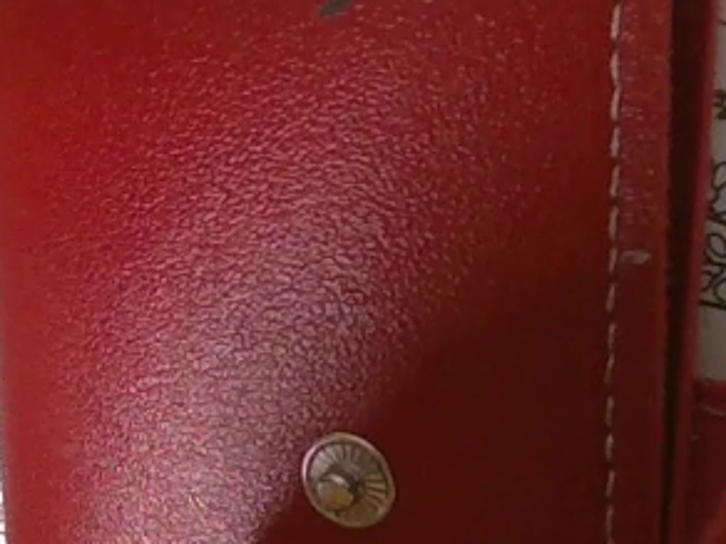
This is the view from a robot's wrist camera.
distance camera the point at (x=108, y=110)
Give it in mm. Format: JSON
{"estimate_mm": 89}
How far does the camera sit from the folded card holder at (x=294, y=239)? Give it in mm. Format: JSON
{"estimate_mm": 84}
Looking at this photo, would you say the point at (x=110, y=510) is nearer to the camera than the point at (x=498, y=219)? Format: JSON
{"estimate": false}
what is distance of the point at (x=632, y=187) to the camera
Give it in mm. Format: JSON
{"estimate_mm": 73}
